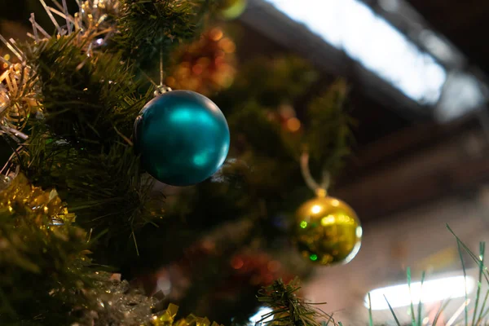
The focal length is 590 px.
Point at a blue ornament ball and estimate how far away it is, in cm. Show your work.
Position in the image: (182, 138)
Edges: (152, 99), (210, 175)
Apparent size = √((210 − 152)² + (175 − 99)²) = 96 px
Physical size ≈ 5.5 cm
Depth = focal length × physical size / apparent size = 590 × 5.5 / 96 = 33.8 cm
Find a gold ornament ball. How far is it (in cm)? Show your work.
Position in the image: (328, 231)
Edges: (306, 202), (350, 260)
Apparent size = √((350 − 306)² + (260 − 202)²) = 73 px
Physical size ≈ 6.3 cm
Depth = focal length × physical size / apparent size = 590 × 6.3 / 73 = 50.9 cm
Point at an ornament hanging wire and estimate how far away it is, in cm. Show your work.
Position in the image: (161, 85)
Edges: (161, 45), (161, 94)
Apparent size = 94 − 45 = 49 px
Physical size ≈ 3.1 cm
Depth = focal length × physical size / apparent size = 590 × 3.1 / 49 = 37.3 cm
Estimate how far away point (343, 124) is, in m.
0.569
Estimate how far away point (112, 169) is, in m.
0.330
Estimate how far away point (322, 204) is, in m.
0.529
